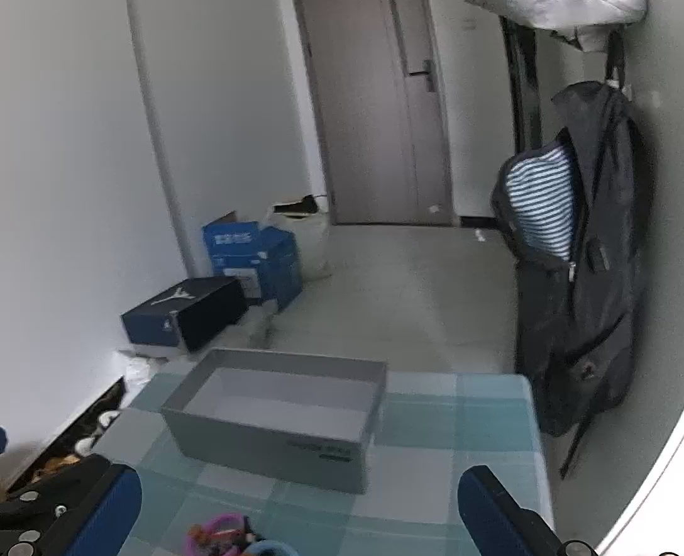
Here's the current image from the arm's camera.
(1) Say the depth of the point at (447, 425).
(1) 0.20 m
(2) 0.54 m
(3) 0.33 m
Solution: (3) 0.33 m
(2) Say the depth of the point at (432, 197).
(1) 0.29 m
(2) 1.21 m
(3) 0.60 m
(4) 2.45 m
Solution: (4) 2.45 m
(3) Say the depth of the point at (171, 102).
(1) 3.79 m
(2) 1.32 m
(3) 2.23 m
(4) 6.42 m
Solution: (2) 1.32 m
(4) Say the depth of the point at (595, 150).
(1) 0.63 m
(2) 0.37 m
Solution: (2) 0.37 m
